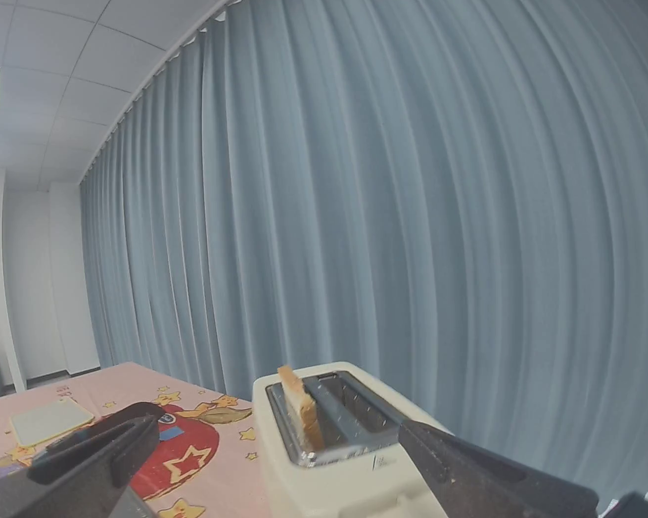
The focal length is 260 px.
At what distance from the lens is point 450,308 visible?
0.783 m

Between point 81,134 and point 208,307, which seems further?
point 81,134

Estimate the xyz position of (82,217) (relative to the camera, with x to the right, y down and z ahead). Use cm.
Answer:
(-344.8, -74.4, 275.2)

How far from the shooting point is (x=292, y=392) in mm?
190

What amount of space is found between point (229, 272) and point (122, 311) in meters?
1.714

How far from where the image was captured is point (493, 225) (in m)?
0.729

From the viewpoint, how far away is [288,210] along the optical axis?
104.9cm

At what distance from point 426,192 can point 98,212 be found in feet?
10.794

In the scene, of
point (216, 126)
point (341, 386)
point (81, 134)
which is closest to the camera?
point (341, 386)

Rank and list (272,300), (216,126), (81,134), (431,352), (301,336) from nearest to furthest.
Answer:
(431,352) < (301,336) < (272,300) < (216,126) < (81,134)

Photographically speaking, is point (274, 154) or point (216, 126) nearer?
point (274, 154)

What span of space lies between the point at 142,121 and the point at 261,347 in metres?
2.120

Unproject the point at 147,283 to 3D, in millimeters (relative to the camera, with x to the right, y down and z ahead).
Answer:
(-1341, 161, 1674)

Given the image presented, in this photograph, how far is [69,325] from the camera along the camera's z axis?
7.988ft

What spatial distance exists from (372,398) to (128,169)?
8.414 ft

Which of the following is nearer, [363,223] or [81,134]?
[363,223]

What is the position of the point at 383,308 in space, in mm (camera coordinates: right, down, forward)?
(205, 165, 872)

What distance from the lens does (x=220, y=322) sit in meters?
1.194

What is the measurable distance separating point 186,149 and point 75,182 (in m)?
3.210

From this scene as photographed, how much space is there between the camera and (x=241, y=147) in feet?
3.836

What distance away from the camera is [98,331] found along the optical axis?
2524mm

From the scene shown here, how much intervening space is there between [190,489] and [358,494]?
0.306m

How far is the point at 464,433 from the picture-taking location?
0.739 meters
